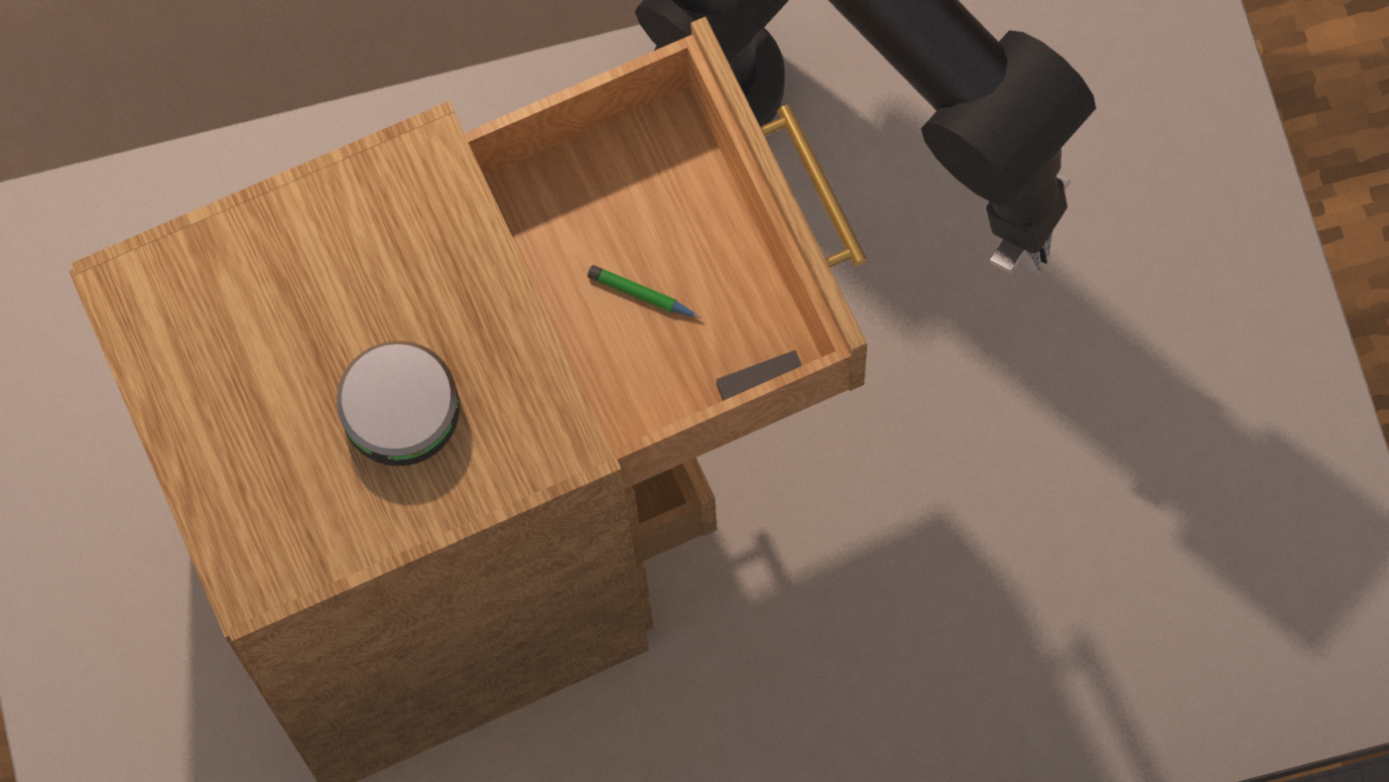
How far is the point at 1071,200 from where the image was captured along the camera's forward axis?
10.678 ft

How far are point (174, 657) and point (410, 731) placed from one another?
0.247 m

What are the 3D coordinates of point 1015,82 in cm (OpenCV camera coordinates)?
(24.4, -23.4, 277.1)

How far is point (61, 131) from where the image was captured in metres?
3.607

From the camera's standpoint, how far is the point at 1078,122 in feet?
9.189

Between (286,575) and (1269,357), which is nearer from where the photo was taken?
(286,575)

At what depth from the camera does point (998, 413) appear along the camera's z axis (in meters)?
3.199

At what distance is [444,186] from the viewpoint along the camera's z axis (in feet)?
8.717

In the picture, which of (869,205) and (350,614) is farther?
(869,205)

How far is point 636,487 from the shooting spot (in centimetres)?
293.8

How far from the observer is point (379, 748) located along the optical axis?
3044mm

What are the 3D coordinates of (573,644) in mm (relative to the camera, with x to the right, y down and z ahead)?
(-99, 209, 3007)

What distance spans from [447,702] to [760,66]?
2.160ft

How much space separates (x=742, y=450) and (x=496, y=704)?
1.047ft

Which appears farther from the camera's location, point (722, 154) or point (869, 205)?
point (869, 205)

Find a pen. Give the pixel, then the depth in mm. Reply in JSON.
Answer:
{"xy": [638, 291], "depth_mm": 2736}

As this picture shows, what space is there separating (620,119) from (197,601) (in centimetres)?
65.9

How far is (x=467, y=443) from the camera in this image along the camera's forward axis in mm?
2600
